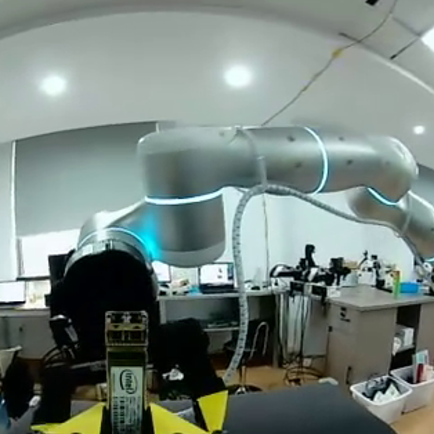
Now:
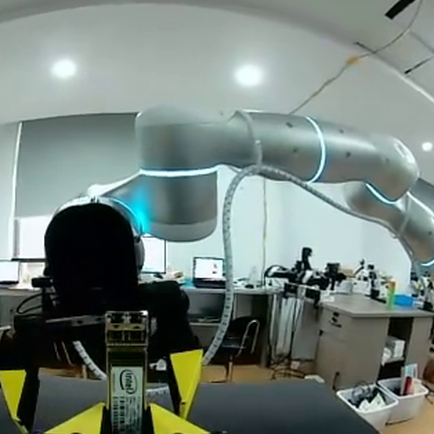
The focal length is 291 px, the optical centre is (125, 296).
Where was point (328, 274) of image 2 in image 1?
[333, 269]
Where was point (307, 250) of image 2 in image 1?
[310, 247]
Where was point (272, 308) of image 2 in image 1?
[280, 308]
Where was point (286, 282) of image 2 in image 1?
[292, 281]
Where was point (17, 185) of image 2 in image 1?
[16, 204]
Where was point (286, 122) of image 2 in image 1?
[287, 135]
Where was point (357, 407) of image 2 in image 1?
[371, 399]
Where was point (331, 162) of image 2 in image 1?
[333, 172]
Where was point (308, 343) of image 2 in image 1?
[319, 340]
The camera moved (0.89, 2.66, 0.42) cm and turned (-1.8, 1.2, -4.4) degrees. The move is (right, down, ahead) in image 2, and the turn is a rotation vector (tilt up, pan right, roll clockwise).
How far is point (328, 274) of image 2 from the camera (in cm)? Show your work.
In image 1: (333, 269)
Lens distortion: too large to triangulate
Depth by eye: about 172.4 cm
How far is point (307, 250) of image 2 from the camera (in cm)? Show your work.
In image 1: (310, 247)
Lens distortion: too large to triangulate
Depth by eye: about 192.1 cm
